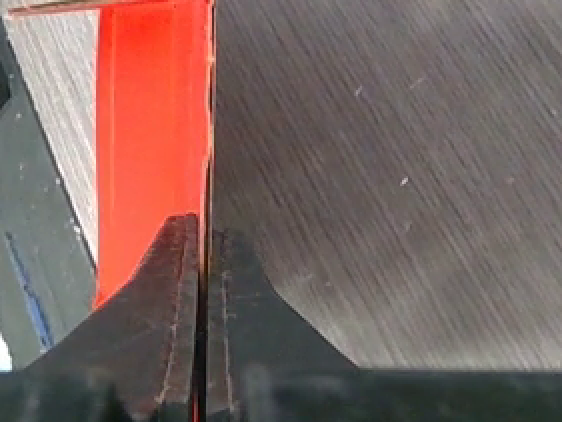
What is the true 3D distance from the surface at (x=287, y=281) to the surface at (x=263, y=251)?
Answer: That's roughly 0.6 inches.
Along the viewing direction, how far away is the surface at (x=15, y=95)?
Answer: Approximately 16.3 inches.
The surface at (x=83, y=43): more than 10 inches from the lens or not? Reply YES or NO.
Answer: YES
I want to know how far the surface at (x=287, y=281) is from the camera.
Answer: The depth is 11.7 inches.
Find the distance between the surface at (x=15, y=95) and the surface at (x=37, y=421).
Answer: ~16.1 inches
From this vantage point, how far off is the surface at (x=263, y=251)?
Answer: That's 12.0 inches.
